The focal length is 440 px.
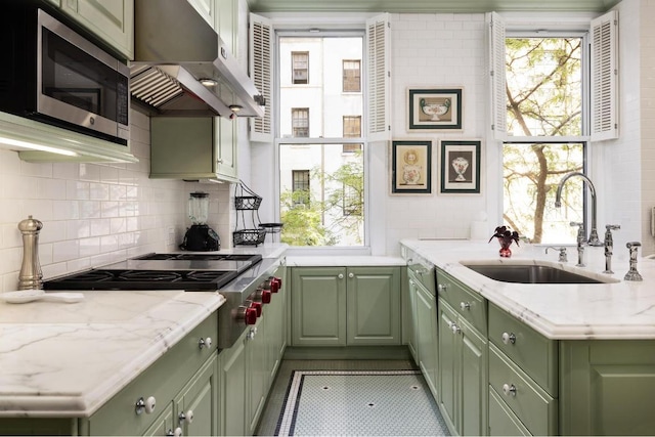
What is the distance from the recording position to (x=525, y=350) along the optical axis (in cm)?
135

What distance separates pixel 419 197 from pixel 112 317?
3206mm

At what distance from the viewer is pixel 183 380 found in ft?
4.13

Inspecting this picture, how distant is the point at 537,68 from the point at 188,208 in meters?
3.40

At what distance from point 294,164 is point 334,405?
2218 millimetres

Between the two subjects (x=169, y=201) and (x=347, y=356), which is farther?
(x=347, y=356)

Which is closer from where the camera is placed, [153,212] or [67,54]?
[67,54]

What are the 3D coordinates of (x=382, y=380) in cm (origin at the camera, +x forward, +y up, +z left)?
(323, -119, -40)

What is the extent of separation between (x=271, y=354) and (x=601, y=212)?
10.8 ft

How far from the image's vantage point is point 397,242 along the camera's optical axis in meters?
4.03

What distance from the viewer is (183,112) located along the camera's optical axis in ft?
8.65

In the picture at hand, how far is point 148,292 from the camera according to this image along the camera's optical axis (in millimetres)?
1600

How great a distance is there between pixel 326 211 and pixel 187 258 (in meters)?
1.90

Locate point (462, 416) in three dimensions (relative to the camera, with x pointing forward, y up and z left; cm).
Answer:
(207, -93, -64)

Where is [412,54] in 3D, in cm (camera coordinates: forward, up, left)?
(400, 149, -78)

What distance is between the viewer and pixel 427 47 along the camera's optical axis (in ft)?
13.1

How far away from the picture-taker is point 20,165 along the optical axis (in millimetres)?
1542

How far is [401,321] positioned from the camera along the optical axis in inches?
141

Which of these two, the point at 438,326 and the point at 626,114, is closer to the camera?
the point at 438,326

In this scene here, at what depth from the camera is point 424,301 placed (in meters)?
2.92

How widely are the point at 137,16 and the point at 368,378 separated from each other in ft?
8.95

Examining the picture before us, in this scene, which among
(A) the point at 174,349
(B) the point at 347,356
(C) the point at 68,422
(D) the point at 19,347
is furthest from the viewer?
(B) the point at 347,356

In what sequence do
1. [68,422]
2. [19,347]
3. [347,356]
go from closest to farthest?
[68,422], [19,347], [347,356]
